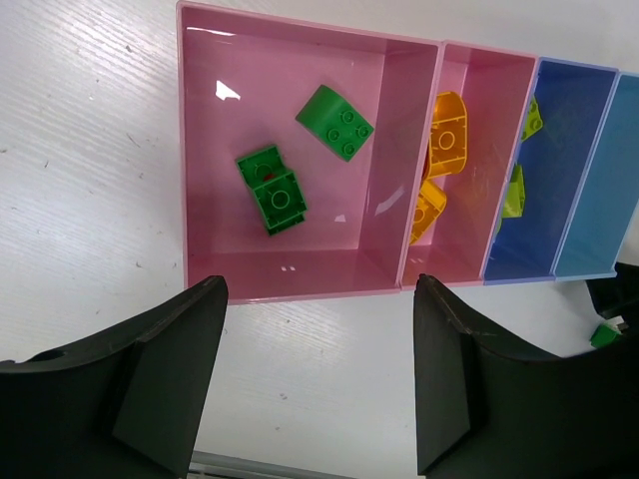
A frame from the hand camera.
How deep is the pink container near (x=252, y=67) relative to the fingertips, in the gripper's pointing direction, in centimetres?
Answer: 18.0 cm
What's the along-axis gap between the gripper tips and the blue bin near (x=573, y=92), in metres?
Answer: 0.208 m
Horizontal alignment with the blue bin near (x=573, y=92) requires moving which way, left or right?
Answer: right
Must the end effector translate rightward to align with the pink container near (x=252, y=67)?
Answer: no
